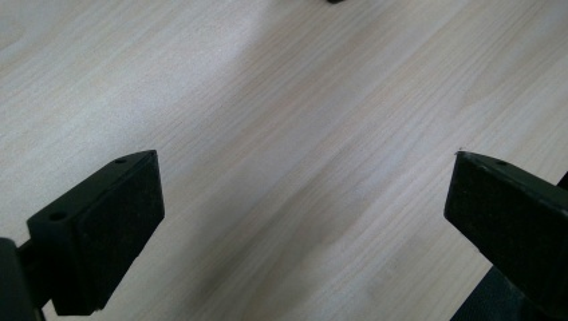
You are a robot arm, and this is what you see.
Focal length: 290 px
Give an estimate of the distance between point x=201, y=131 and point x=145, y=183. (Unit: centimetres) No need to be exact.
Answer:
About 6 centimetres.
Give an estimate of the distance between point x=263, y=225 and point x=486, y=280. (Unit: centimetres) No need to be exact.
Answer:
About 12 centimetres.
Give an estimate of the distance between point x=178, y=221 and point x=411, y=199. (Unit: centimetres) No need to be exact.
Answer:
About 11 centimetres.
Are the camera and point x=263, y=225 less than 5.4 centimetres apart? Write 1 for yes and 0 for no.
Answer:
0
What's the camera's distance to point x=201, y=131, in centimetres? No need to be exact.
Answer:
About 13 centimetres.
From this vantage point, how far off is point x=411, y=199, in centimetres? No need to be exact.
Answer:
About 15 centimetres.
